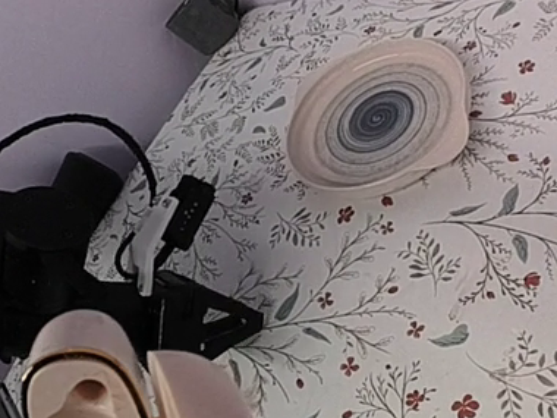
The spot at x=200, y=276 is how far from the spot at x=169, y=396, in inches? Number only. 16.3
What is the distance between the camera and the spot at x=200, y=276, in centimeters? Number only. 49.5
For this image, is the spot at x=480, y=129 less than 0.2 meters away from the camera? nope
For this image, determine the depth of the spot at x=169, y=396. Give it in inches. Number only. 3.4
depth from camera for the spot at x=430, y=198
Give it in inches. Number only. 15.2
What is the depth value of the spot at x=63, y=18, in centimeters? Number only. 66.4
